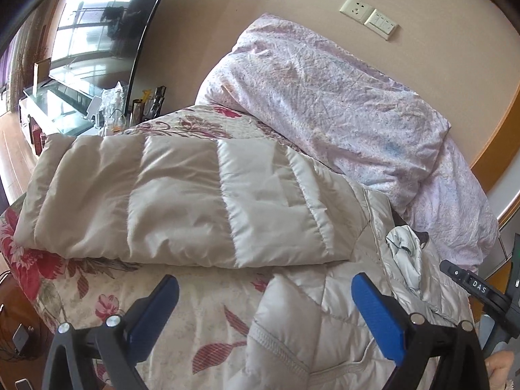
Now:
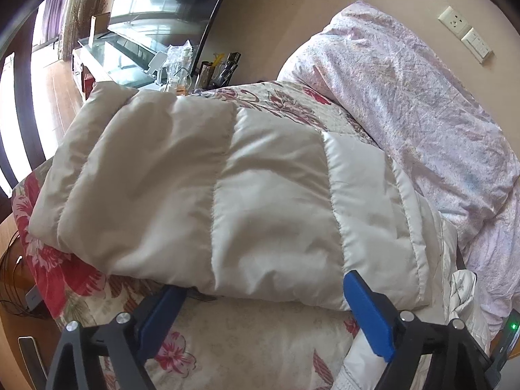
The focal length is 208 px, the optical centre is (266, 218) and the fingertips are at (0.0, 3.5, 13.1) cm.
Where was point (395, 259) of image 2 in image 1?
[285, 222]
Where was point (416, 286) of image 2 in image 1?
[318, 242]
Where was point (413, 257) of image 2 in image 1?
[310, 218]
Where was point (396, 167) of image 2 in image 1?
[291, 152]
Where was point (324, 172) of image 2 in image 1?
[214, 169]
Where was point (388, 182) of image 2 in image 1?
[278, 164]
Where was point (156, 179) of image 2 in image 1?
[92, 195]
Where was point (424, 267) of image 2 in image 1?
[326, 226]
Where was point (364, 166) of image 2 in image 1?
[252, 157]
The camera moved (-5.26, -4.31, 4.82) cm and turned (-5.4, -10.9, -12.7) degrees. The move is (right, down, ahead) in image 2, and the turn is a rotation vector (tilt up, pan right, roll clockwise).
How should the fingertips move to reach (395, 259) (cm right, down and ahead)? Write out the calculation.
Same point in image 1: (285, 222)
Lens distortion: too large to triangulate
Estimated depth ≈ 15.4 cm
Right of the camera ≈ 11.3 cm
Down from the camera ≈ 3.6 cm
Offset = (right, down, depth) − fingertips = (11.3, 3.6, 15.4) − (0.0, 3.5, 13.1) = (11.3, 0.1, 2.3) cm
Between the fingers? no
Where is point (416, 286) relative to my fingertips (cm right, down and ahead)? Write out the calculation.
Same point in image 1: (318, 242)
Lens distortion: too large to triangulate
Estimated depth ≈ 15.1 cm
Right of the camera ≈ 14.2 cm
Down from the camera ≈ 6.4 cm
Offset = (right, down, depth) − fingertips = (14.2, 6.4, 15.1) − (0.0, 3.5, 13.1) = (14.2, 2.9, 2.0) cm
Between the fingers? no
